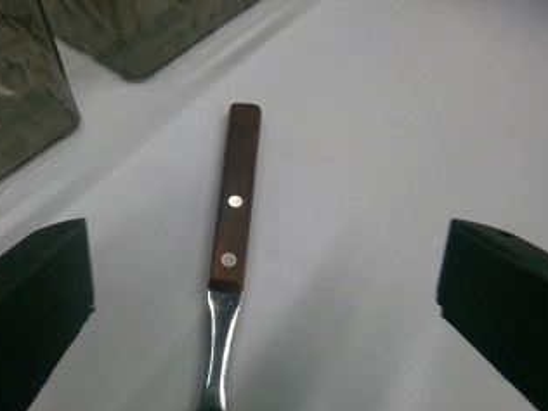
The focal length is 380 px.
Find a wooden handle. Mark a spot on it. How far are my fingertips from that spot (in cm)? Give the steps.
Where the fingertips would meet: at (262, 233), depth ≈ 11.4 cm
Wooden handle: at (245, 118), depth ≈ 18.4 cm
Forward = object depth - fingertip depth = 18.4 - 11.4 = 7.0 cm
Right of the fingertips ≈ -0.2 cm
Down from the fingertips ≈ -5.1 cm
Total distance = √(forward² + right² + down²) = √(7.0² + (-0.2)² + (-5.1)²) = 8.7 cm
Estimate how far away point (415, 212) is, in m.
0.174
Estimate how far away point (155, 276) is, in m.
0.150
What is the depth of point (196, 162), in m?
0.182
